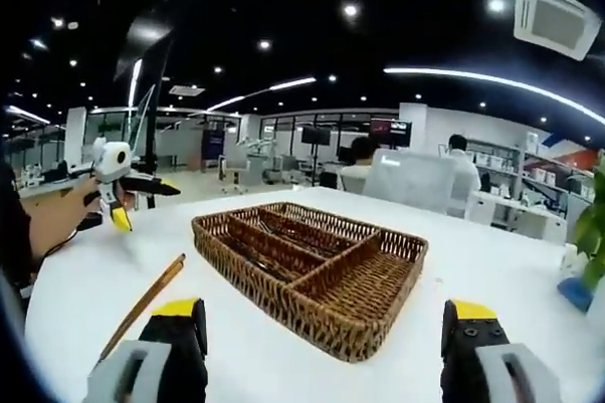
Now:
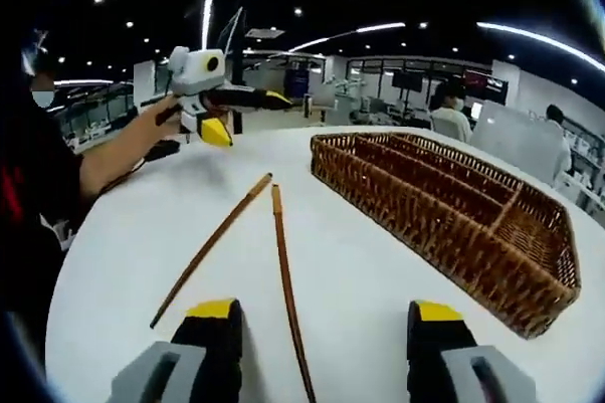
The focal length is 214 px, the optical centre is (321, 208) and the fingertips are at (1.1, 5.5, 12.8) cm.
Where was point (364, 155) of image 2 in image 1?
[234, 230]
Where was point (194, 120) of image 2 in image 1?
[108, 207]
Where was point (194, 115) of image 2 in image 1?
[108, 203]
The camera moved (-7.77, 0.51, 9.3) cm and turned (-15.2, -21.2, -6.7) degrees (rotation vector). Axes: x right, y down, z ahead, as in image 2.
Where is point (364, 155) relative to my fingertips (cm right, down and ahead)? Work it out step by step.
In image 1: (234, 230)
Lens distortion: too large to triangulate
Depth: about 32.0 cm
Right of the camera: about 6.7 cm
Down from the camera: about -8.3 cm
From the fingertips = (right, down, depth) - fingertips = (6.7, -8.3, 32.0) - (1.1, 5.5, 12.8) = (5.6, -13.8, 19.2) cm
If I closed now, would that point be between the fingertips? no
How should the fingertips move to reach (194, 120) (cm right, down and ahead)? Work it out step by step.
In image 1: (108, 207)
Lens distortion: too large to triangulate
Depth: about 21.1 cm
Right of the camera: about -15.5 cm
Down from the camera: about -10.8 cm
From the fingertips = (right, down, depth) - fingertips = (-15.5, -10.8, 21.1) - (1.1, 5.5, 12.8) = (-16.6, -16.3, 8.3) cm
If I closed now, would that point be between the fingertips? no
